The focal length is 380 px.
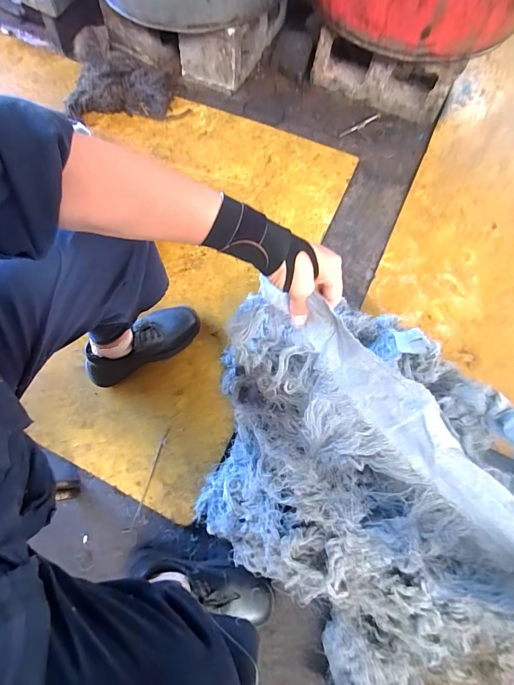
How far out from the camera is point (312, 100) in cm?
107.5

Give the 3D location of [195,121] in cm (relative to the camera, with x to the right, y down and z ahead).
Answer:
(-18.7, -63.8, 103.7)

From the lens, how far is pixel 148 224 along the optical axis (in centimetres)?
32.7

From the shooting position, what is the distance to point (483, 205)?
3.309 feet

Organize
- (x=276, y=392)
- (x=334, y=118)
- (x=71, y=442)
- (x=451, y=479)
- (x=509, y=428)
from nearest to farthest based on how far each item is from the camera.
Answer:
(x=451, y=479) < (x=276, y=392) < (x=509, y=428) < (x=71, y=442) < (x=334, y=118)

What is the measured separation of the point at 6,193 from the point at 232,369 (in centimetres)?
61.6

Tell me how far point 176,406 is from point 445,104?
42.49 inches

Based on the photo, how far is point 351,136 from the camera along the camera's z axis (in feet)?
3.415

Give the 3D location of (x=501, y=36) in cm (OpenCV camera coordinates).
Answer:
(55.7, -71.5, 90.4)

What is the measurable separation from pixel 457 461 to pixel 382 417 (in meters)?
0.074

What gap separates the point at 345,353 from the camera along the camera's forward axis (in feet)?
1.391

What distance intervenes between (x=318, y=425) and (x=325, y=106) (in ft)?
3.261

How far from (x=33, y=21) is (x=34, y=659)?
160.4cm

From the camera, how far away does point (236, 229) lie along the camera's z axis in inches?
14.20

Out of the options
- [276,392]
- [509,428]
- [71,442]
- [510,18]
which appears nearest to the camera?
[276,392]

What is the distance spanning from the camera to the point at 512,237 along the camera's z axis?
39.06 inches

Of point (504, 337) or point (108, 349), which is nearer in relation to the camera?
point (108, 349)

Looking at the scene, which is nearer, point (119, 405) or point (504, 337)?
point (119, 405)

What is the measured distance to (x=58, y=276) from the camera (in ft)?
1.322

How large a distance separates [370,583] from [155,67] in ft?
4.483

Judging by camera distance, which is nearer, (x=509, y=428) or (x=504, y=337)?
(x=509, y=428)

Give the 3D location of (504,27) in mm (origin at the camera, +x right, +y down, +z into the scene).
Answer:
(545, -711, 873)

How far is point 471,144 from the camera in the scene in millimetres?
1046
